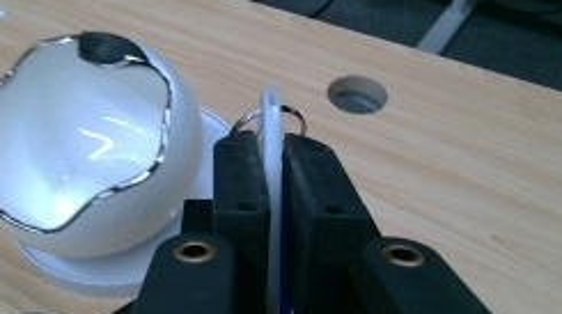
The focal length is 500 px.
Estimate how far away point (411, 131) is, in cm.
38.7
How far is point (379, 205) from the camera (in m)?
0.341
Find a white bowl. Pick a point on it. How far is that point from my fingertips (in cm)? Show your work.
Where the fingertips would meet: at (267, 187), depth ≈ 11.2 cm
White bowl: at (86, 129), depth ≈ 33.9 cm
Ahead = object depth − fingertip depth = 33.9 − 11.2 = 22.7 cm
Right of the fingertips ≈ -10.6 cm
Down from the fingertips ≈ -2.6 cm
Straight-line distance = √(ahead² + right² + down²) = √(22.7² + (-10.6)² + (-2.6)²) = 25.2 cm
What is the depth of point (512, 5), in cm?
167.2
